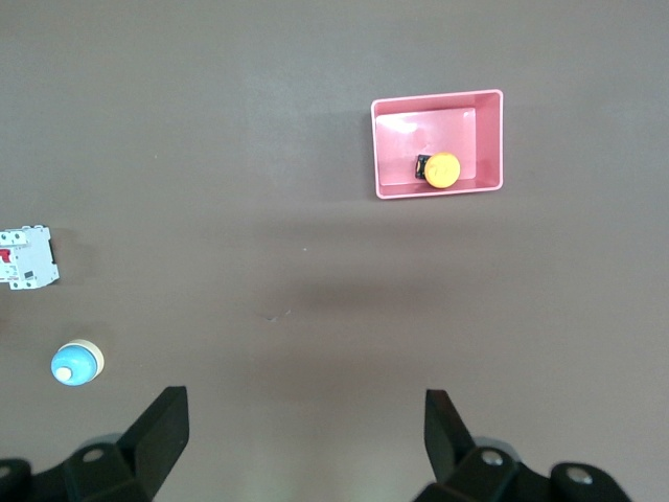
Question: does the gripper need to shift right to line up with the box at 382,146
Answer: Yes.

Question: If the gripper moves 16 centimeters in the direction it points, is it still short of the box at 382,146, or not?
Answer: Yes.

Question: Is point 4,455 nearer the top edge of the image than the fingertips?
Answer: No.

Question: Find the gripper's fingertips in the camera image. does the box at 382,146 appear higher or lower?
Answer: Higher.

